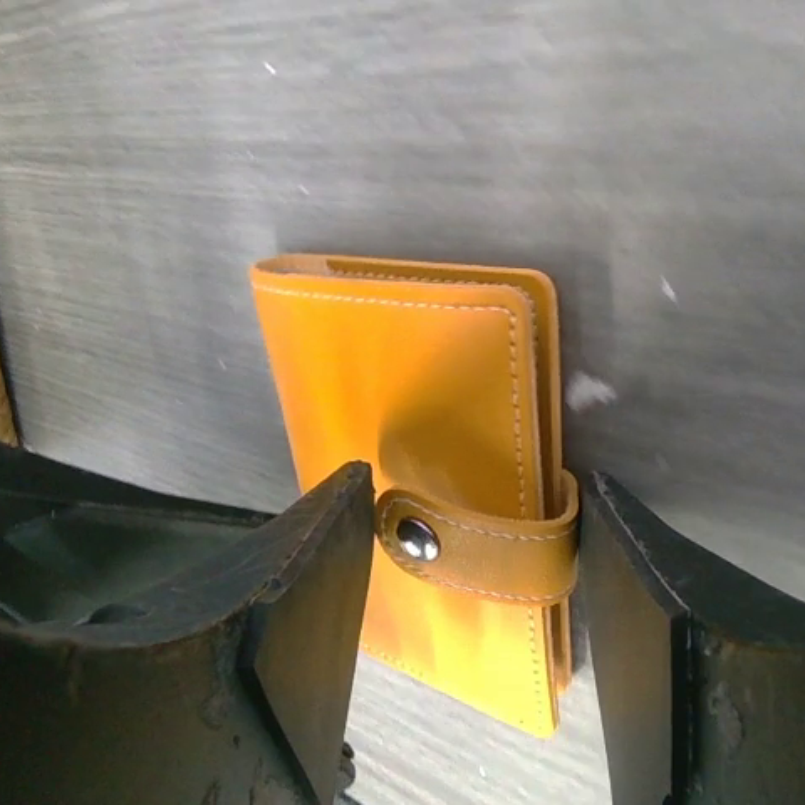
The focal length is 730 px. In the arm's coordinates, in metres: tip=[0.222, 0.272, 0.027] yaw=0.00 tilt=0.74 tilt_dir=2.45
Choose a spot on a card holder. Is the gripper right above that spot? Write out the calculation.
Card holder: at (411, 386)
Spot straight below the gripper: (474, 486)
Error right in the picture ≈ -0.011 m
Error up in the picture ≈ 0.021 m
Picture right, in the arm's axes = (cos(yaw), sin(yaw)) = (cos(0.00), sin(0.00)) = (1.000, 0.000)
Picture up, in the arm's axes = (-sin(yaw), cos(yaw)) = (0.000, 1.000)
Move = error right * picture right + error up * picture up = -0.011 * (1.000, 0.000) + 0.021 * (0.000, 1.000) = (-0.011, 0.021) m
Goal = tip + move = (0.222, 0.272) + (-0.011, 0.021) = (0.211, 0.293) m
Distance to move = sqrt((-0.011)^2 + 0.021^2) = 0.024 m
Lined up (within 0.02 m)? 0.024 >= 0.02, so no
